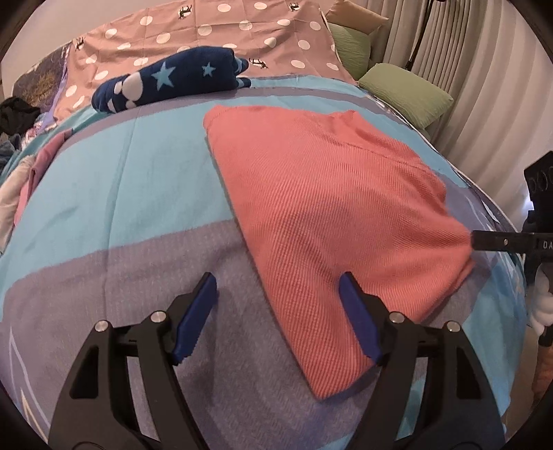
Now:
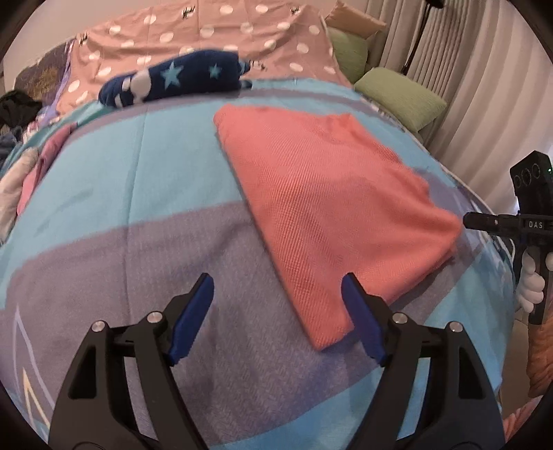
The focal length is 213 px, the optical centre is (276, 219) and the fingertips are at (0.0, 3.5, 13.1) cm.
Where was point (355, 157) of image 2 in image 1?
[360, 159]
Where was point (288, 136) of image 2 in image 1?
[285, 140]
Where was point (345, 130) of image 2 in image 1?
[349, 129]
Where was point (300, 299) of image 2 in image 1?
[299, 344]
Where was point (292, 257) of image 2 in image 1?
[288, 291]
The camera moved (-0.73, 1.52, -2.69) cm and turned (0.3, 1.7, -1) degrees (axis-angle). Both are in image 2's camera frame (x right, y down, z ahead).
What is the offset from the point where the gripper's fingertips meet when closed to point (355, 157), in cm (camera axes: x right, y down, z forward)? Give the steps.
Same point in image 1: (360, 159)
Lens distortion: small
Corrected for the turn = (360, 159) rotated by (-0.3, -1.7, 1) degrees = (354, 162)
Parallax in y = 162 − 157 = 5 px, too small to triangulate
Estimated depth ≈ 19.5 cm
Right of the camera ≈ 7.8 cm
Down from the camera ≈ -6.2 cm
Offset = (right, down, depth) − fingertips = (7.8, -6.2, 19.5) − (0.0, 3.5, 13.1) = (7.8, -9.7, 6.4) cm
Between the fingers? no
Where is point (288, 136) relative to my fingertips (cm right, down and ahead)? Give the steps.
Same point in image 1: (285, 140)
Lens distortion: small
Corrected for the turn = (285, 140) rotated by (-0.3, -1.7, 1) degrees = (280, 141)
Parallax in x = 280 − 288 = -8 px, too small to triangulate
Estimated depth ≈ 19.9 cm
Right of the camera ≈ 1.1 cm
Down from the camera ≈ -8.2 cm
Offset = (right, down, depth) − fingertips = (1.1, -8.2, 19.9) − (0.0, 3.5, 13.1) = (1.1, -11.7, 6.8) cm
Between the fingers? no
